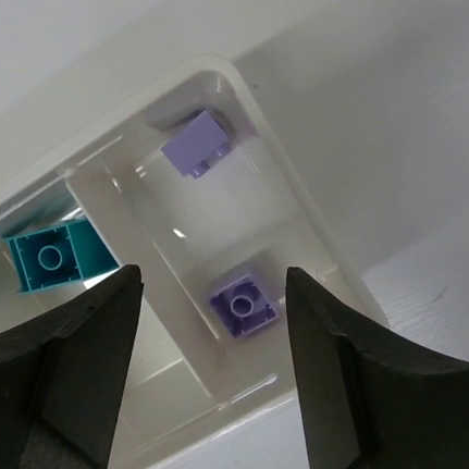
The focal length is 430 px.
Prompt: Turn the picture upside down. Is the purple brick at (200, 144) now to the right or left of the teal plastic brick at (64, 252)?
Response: left

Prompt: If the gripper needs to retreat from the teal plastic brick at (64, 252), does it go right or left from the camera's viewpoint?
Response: right

